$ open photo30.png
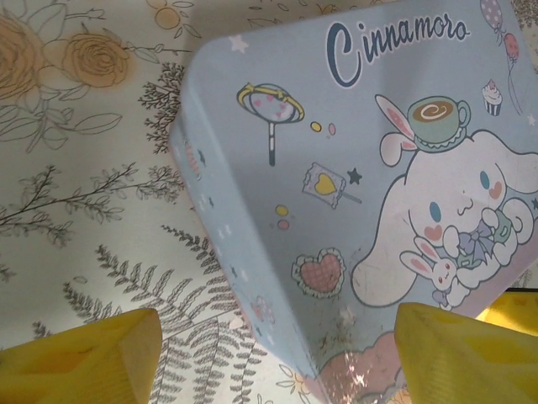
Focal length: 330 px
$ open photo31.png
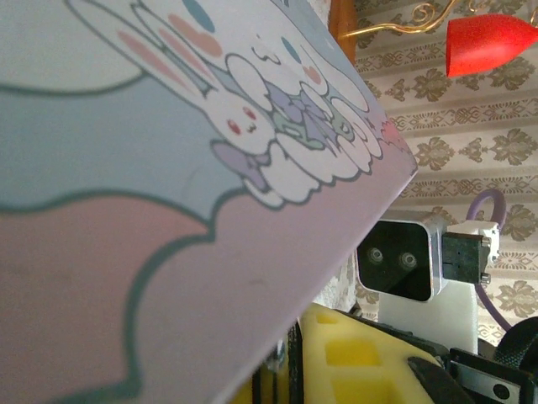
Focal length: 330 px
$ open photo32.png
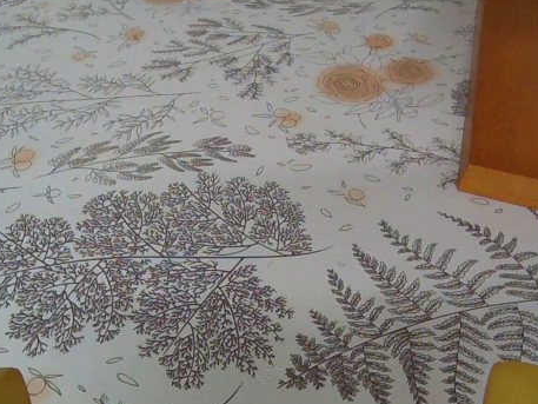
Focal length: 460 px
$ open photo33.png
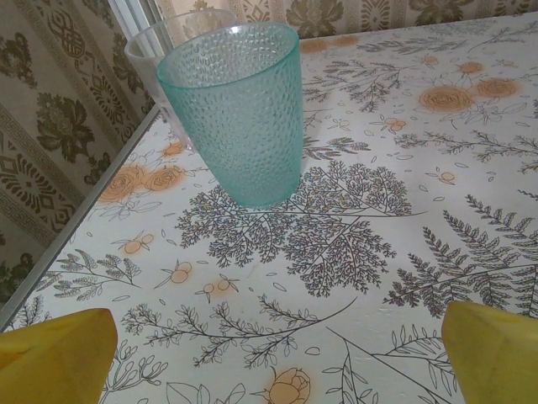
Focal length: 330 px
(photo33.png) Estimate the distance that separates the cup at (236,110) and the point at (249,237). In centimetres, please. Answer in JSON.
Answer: {"answer_cm": 8.6}
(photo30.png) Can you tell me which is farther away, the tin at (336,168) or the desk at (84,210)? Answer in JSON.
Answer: {"answer": "desk"}
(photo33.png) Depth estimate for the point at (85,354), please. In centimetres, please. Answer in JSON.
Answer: {"answer_cm": 8.2}
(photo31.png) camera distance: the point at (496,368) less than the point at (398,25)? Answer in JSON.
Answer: {"answer": true}
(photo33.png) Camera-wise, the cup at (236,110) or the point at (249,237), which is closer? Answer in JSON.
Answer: {"answer": "cup at (236,110)"}
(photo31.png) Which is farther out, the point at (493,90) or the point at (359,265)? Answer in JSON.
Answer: {"answer": "point at (493,90)"}
